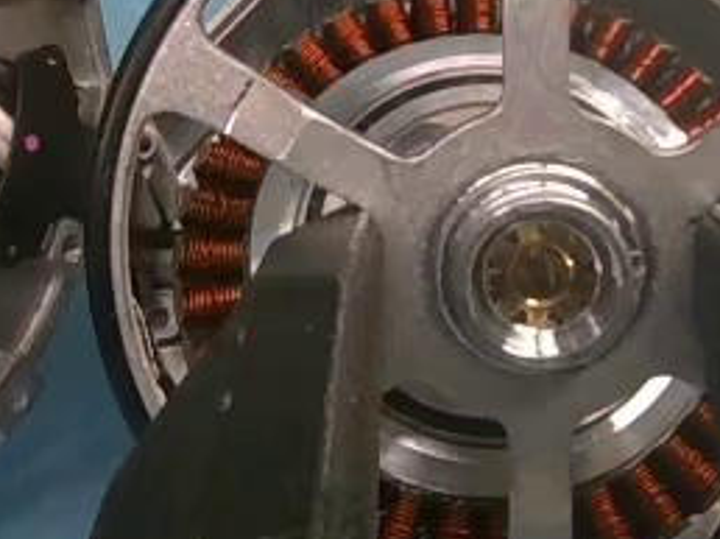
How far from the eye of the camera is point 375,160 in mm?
97

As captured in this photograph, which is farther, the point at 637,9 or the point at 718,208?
the point at 637,9

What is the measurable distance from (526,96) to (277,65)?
3.0 cm

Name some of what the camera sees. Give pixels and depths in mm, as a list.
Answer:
- spoked rotor (537,26): 93 mm

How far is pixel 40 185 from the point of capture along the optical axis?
0.387ft

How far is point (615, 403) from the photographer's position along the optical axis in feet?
0.33

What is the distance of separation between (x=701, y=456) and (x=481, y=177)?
39mm

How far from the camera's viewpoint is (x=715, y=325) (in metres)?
0.09

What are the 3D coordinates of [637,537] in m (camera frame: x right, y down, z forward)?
(0.028, 0.027, 0.112)

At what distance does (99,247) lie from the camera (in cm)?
11.7

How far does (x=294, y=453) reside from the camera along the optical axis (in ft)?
0.21

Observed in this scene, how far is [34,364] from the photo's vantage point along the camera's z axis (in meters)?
0.12

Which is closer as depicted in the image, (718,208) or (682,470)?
(718,208)

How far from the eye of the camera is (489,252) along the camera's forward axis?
9.7 cm

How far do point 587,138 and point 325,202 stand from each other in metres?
0.03

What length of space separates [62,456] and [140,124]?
0.188 feet

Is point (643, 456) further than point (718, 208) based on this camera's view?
Yes

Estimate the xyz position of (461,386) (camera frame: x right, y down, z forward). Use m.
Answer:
(0.009, 0.011, 0.101)
